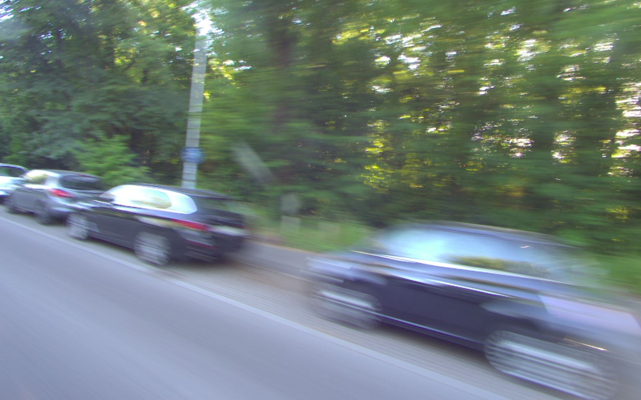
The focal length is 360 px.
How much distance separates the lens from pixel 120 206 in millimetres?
7741

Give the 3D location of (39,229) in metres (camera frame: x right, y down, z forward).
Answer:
(-7.31, 0.75, 9.66)

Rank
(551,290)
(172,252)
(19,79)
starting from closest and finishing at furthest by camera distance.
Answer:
(551,290) < (172,252) < (19,79)

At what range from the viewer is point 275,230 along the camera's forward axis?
1227 centimetres

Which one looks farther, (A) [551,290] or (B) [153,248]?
(B) [153,248]

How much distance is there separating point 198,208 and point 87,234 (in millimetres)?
3340

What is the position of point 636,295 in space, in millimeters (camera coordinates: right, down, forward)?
(8971, 2598, 9870)

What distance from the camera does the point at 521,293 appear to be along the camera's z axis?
11.8 feet

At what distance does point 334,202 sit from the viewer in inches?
471

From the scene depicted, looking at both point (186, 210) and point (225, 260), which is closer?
point (186, 210)

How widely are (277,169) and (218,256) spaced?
5645 mm

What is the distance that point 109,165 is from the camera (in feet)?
59.3

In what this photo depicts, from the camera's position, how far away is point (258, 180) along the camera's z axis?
74.3ft

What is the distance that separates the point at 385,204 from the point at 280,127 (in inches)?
357

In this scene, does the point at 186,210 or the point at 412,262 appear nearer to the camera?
the point at 412,262

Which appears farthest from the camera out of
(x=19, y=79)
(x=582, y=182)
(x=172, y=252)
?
(x=19, y=79)

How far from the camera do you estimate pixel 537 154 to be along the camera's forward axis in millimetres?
13310

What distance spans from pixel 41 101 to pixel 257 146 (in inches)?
743

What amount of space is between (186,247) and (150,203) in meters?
1.81

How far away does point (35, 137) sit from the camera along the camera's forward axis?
19632mm

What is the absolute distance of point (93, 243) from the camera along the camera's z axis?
8.50m

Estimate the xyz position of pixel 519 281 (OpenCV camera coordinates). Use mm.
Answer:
(2065, 817, 3647)

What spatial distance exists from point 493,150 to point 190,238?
13.1 metres
